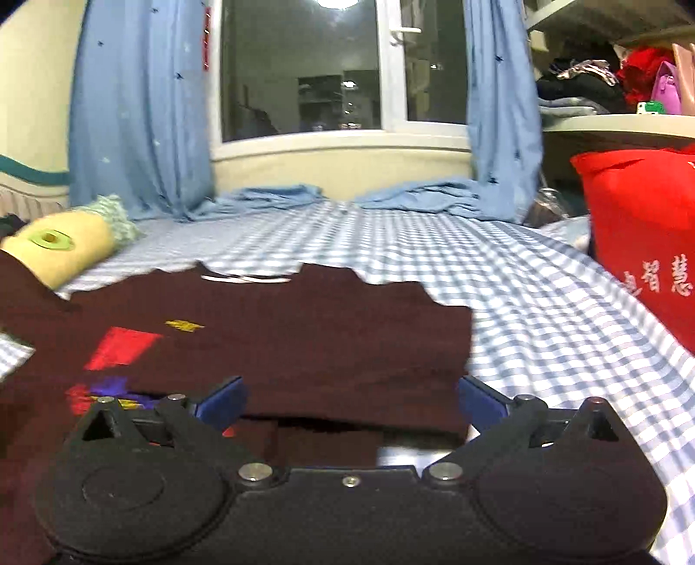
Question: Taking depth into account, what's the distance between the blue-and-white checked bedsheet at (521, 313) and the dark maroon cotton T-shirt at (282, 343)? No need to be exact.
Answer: about 317 millimetres

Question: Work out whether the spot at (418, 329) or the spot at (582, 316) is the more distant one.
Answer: the spot at (582, 316)

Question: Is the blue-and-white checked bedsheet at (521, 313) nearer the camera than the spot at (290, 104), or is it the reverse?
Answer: the blue-and-white checked bedsheet at (521, 313)

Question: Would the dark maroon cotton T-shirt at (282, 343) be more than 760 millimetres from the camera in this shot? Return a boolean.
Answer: false

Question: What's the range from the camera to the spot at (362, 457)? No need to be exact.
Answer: about 204 millimetres

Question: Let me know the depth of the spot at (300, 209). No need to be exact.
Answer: about 1212 millimetres

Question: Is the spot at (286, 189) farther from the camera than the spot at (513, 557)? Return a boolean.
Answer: true

